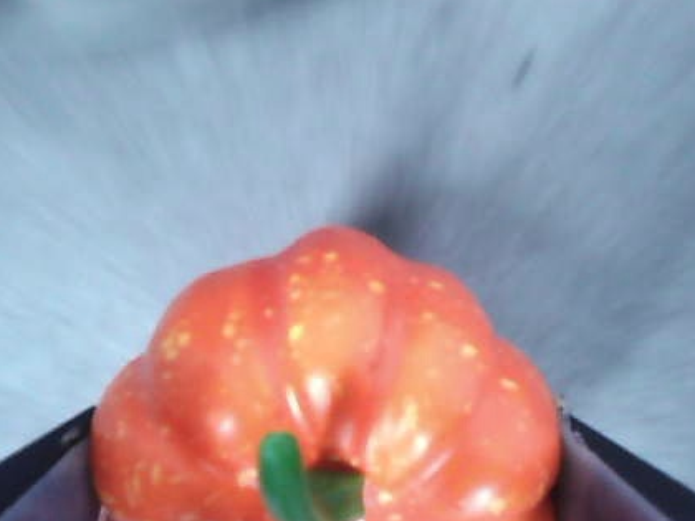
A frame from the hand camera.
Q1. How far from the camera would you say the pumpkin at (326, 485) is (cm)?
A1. Estimated at 9.0 centimeters.

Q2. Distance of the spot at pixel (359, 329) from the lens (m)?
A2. Roughly 0.098 meters.

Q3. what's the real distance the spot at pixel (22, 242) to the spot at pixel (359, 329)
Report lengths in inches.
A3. Just about 5.5 inches.

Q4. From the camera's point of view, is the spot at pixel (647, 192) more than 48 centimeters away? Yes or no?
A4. No

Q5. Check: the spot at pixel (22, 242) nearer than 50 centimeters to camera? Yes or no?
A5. Yes

